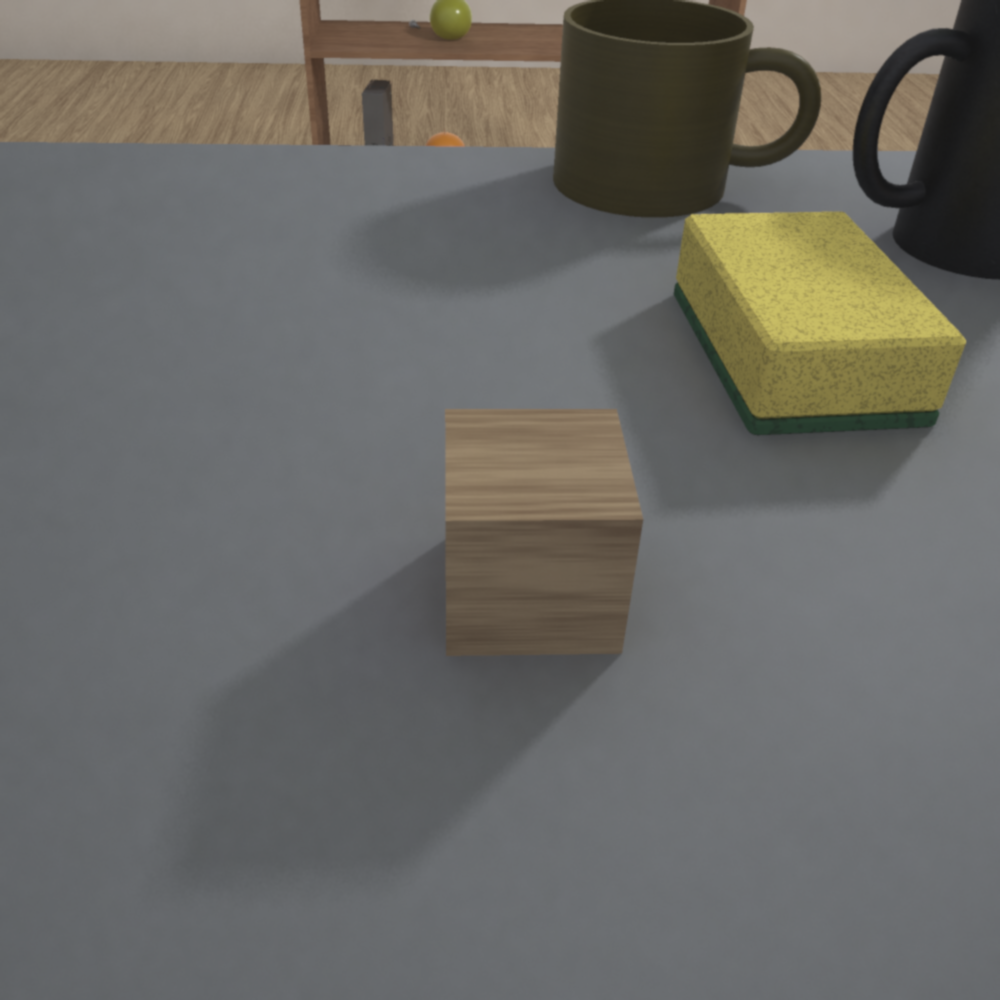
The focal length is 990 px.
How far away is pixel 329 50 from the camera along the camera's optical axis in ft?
5.696

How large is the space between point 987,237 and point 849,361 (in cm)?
15.3

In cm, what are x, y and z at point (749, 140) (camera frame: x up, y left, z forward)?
(105.2, -73.0, 288.5)

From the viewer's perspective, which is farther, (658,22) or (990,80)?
(658,22)

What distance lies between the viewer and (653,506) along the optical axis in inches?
11.66

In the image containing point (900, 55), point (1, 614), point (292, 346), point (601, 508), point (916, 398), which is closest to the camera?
point (601, 508)

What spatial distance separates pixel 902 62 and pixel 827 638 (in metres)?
0.255

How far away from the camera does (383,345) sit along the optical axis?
1.197 feet

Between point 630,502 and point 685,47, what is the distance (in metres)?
0.274

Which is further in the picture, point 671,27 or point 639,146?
point 671,27

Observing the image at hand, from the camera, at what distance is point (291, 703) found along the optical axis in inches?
9.23

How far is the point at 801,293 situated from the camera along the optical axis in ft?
1.089

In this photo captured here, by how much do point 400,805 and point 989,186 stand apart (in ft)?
1.143

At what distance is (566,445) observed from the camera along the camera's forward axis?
243 millimetres

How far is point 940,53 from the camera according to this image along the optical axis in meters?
0.387

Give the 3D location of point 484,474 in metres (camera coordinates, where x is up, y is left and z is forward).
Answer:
(0.006, 0.004, 0.233)

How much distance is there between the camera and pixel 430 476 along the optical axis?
30.4cm
